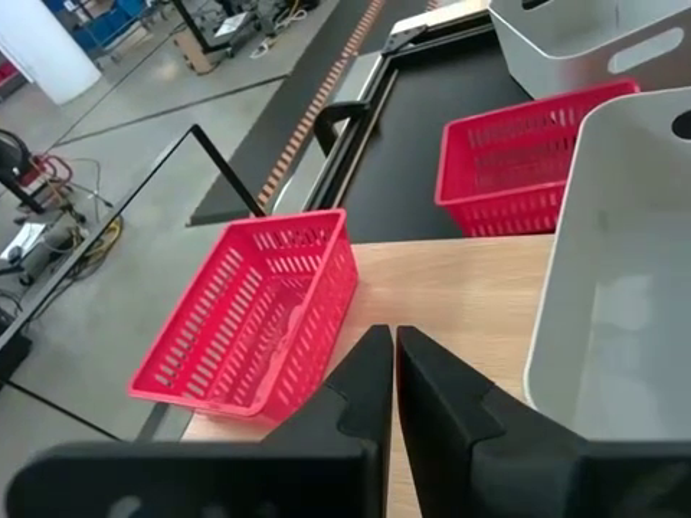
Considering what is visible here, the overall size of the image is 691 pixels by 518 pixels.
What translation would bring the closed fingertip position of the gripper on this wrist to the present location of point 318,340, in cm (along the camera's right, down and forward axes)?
(-2.8, 3.2, 18.7)

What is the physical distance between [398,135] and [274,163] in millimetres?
2015

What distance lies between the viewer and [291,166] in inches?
94.54

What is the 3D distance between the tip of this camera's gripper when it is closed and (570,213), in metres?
0.15

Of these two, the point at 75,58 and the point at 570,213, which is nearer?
the point at 570,213

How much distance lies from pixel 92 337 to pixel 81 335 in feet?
0.32

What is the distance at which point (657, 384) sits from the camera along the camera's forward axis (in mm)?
216

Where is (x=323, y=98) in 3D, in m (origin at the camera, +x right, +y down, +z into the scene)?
(-0.132, -0.953, 2.777)

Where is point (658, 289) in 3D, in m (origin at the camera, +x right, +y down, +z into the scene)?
(0.169, 0.017, 0.247)

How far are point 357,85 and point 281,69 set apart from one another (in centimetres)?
97.3

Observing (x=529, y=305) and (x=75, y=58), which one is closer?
(x=529, y=305)

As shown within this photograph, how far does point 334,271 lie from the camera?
1.028 feet

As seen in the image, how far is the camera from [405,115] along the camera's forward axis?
0.58m

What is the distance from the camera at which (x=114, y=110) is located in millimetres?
4564

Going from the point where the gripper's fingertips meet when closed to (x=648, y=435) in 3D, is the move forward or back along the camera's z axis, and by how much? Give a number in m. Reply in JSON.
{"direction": "forward", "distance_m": 0.095}

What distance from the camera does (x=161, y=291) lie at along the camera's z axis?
7.101 feet

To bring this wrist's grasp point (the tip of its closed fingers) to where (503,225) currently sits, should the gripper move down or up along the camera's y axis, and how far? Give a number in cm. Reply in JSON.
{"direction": "up", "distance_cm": 4.6}

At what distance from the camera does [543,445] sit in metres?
0.05

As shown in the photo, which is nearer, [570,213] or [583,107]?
[570,213]

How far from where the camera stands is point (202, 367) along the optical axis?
0.33 meters

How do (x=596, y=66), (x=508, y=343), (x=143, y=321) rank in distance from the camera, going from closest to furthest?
(x=508, y=343) < (x=596, y=66) < (x=143, y=321)

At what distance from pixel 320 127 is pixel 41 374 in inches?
84.97

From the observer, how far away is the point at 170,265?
7.485 ft

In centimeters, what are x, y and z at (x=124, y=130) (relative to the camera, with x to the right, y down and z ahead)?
(-190.5, -111.1, 403.2)

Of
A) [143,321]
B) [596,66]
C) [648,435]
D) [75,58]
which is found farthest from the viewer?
[75,58]

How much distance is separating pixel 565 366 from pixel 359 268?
183 mm

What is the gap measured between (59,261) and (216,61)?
2340mm
